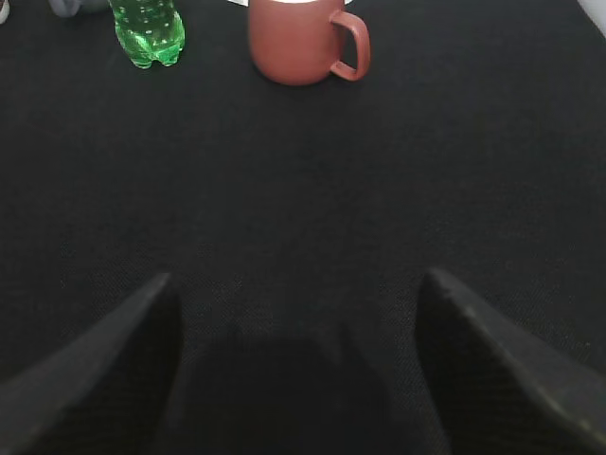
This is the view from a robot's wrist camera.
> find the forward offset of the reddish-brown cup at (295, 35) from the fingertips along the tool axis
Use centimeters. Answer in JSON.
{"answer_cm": 21.4}
